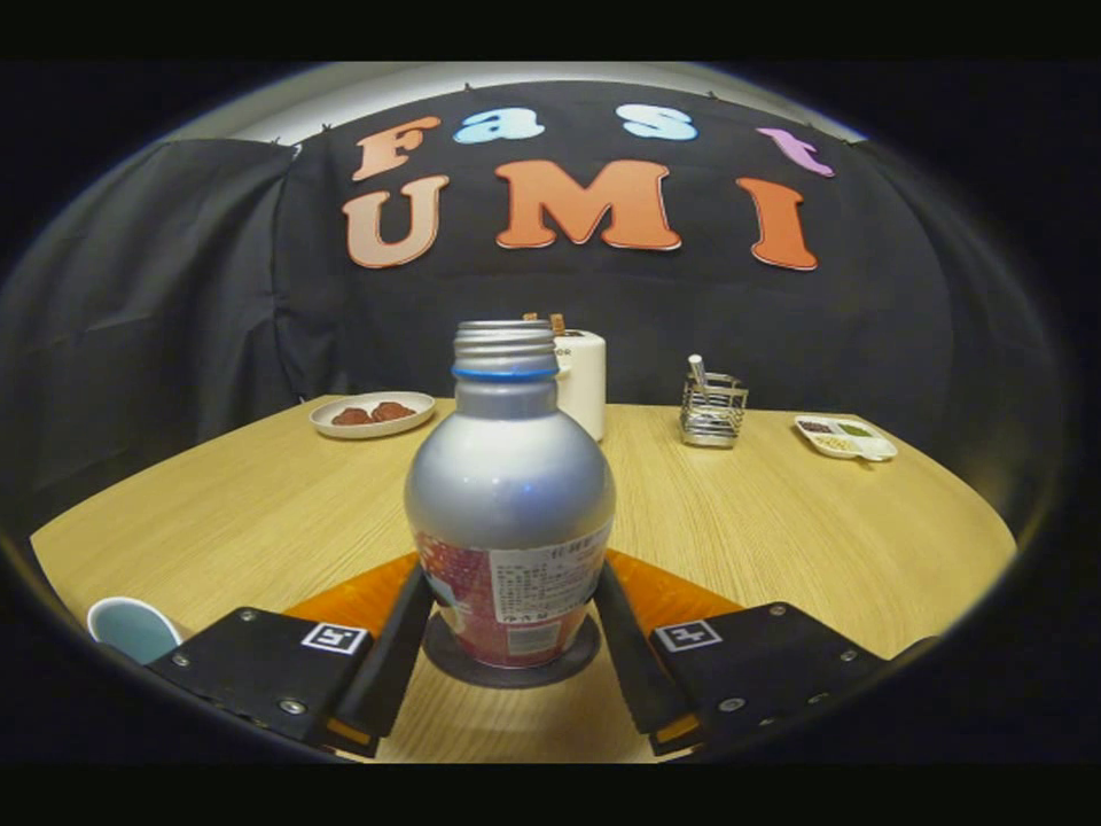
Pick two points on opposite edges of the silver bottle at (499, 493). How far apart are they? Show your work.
Actual size ≈ 6.4 cm
Endpoints: (405, 493), (614, 493)
Size in pixels = 614 - 405 = 209 px
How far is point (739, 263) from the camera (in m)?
0.567
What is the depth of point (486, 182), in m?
0.666
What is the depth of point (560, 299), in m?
0.716
